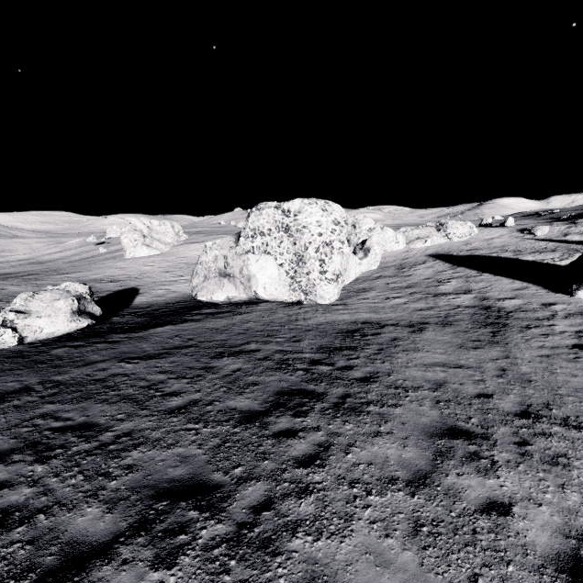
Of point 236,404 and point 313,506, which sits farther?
point 236,404

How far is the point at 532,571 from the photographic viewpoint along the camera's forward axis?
4019mm

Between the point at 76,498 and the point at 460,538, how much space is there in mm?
6511

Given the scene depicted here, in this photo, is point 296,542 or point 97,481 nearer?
point 296,542

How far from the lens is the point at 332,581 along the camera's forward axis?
3930mm

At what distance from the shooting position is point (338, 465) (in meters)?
5.97

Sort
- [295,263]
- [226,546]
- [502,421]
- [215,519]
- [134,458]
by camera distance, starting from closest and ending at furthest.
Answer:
[226,546] < [215,519] < [134,458] < [502,421] < [295,263]

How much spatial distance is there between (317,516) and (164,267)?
48.5 metres

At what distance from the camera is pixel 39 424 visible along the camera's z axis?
763 centimetres

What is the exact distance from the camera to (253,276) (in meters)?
19.9

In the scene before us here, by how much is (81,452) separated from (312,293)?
50.5 ft

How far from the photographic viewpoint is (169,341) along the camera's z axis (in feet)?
47.8

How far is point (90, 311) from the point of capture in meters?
19.1

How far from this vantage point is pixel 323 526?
4.69 m

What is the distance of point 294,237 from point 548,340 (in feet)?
45.7

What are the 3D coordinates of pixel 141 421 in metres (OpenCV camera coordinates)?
(-3.90, 3.40, 7.65)

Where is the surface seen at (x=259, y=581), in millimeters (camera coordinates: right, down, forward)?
(-432, 3898, 3940)

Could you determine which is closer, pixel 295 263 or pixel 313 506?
pixel 313 506

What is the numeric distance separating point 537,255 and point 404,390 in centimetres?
2679

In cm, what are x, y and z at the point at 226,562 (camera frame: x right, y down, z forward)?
(-93, 387, 419)

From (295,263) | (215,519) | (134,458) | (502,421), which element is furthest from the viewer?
(295,263)

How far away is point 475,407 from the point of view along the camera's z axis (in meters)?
7.94

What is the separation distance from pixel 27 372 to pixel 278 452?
10.9 m
